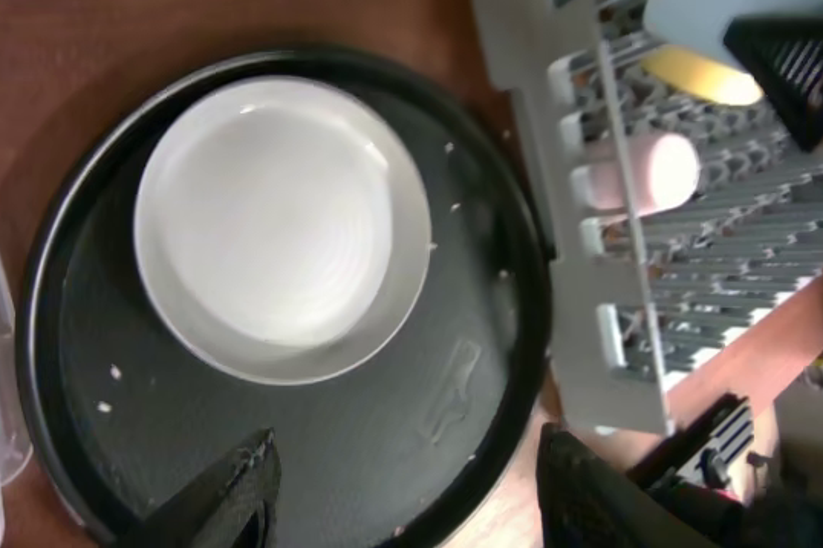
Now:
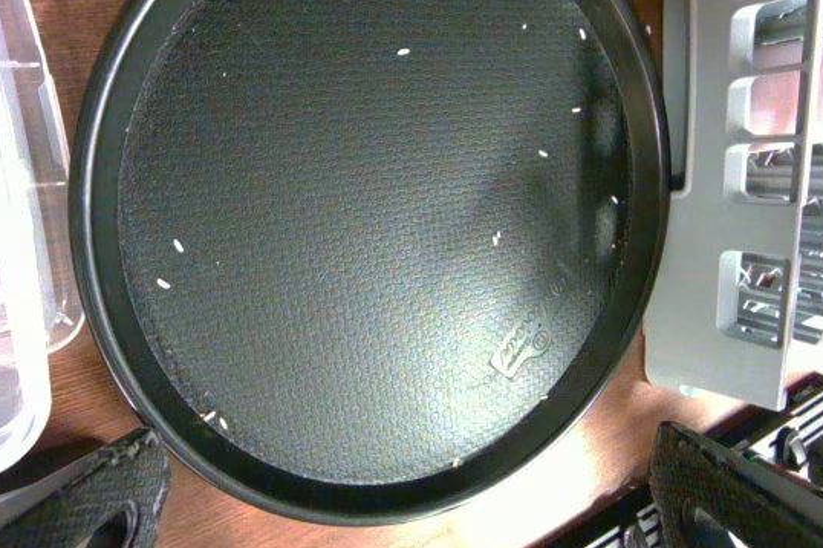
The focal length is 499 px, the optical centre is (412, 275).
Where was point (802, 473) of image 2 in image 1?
[727, 491]
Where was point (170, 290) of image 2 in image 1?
[110, 412]
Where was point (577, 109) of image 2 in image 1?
[456, 205]
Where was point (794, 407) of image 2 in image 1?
[712, 429]
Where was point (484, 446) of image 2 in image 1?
[422, 511]
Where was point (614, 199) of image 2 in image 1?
[503, 273]
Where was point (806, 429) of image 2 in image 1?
[729, 447]
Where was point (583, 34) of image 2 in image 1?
[451, 146]
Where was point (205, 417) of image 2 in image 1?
hidden
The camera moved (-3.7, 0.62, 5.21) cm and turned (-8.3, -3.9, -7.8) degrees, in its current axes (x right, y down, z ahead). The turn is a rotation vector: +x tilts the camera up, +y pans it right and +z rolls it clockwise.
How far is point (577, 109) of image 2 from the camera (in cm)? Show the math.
In image 1: (456, 205)
Lens distortion: small
Corrected for the turn = (456, 205) rotated by (8.3, 3.9, 7.8) degrees = (507, 138)
Shift in x = 507 - 577 = -70 px
Pixels from centre = 507 - 412 = 95 px
Depth = (focal length * move right - pixels from centre * move ahead) / shift = (499 * (-3.7) - 95 * 5.21) / (-70) = (-1846.3 - 494.95) / (-70) = -2341.25 / (-70) = 33.4 cm
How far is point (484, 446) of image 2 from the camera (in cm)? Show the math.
In image 1: (422, 511)
Lens distortion: small
Corrected for the turn = (422, 511) rotated by (8.3, 3.9, 7.8) degrees = (429, 430)
Shift in x = 429 - 484 = -55 px
Pixels from centre = 429 - 412 = 17 px
Depth = (focal length * move right - pixels from centre * move ahead) / shift = (499 * (-3.7) - 17 * 5.21) / (-55) = (-1846.3 - 88.57) / (-55) = -1934.87 / (-55) = 35.2 cm
